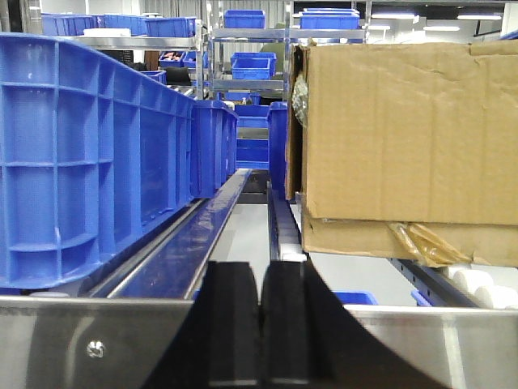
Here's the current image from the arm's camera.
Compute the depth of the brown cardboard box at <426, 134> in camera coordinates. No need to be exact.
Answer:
Seen from the camera, the brown cardboard box at <426, 134> lies at a depth of 35 centimeters.
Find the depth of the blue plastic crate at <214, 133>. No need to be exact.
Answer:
Seen from the camera, the blue plastic crate at <214, 133> lies at a depth of 69 centimeters.
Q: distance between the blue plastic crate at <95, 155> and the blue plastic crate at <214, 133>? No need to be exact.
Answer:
Measured in 3D, the distance from the blue plastic crate at <95, 155> to the blue plastic crate at <214, 133> is 41 centimeters.
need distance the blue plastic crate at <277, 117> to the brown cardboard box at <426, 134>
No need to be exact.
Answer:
The brown cardboard box at <426, 134> lies at a distance from the blue plastic crate at <277, 117> of about 38 centimeters.
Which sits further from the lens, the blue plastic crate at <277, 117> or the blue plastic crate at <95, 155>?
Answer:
Of the blue plastic crate at <95, 155> and the blue plastic crate at <277, 117>, the one with the larger depth is the blue plastic crate at <277, 117>.
